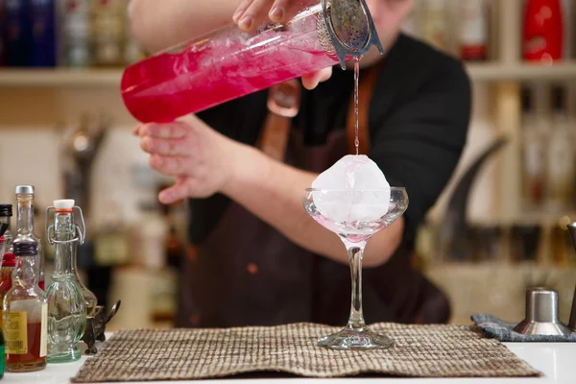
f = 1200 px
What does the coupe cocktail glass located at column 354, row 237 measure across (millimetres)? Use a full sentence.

The width of the coupe cocktail glass located at column 354, row 237 is 88 mm.

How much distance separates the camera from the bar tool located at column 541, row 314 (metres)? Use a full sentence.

From the viewpoint of this photo, the bar tool located at column 541, row 314 is 1.220 m away.

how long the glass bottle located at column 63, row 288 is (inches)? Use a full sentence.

The longest measurement of the glass bottle located at column 63, row 288 is around 5.9 in.

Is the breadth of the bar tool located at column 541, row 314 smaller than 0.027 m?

nope

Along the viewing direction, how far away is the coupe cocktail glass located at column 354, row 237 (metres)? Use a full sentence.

The distance between the lens and the coupe cocktail glass located at column 354, row 237 is 1.163 m.

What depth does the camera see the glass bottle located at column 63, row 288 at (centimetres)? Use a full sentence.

The glass bottle located at column 63, row 288 lies at roughly 110.9 cm from the camera.

